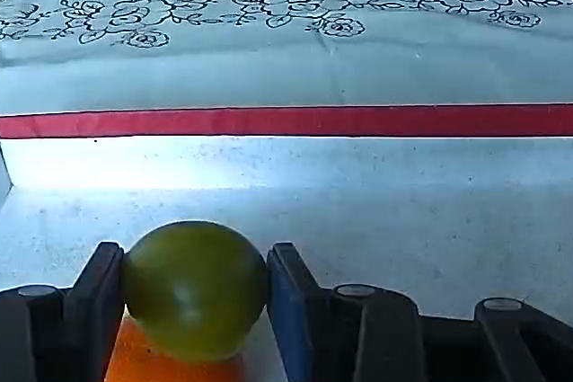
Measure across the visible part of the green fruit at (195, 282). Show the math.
Real span: about 3.1 cm
Edge pixels: (195, 221), (195, 361)
Span in pixels = 361 - 221 = 140 px
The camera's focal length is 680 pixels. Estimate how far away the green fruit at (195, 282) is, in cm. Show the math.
Depth = focal length * real span / span in pixels = 680 * 3.1 / 140 = 15.1 cm
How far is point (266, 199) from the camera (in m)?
0.26
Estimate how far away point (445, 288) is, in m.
0.21
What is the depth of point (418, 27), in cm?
39.8
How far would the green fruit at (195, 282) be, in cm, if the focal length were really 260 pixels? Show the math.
Depth = focal length * real span / span in pixels = 260 * 3.1 / 140 = 5.8 cm
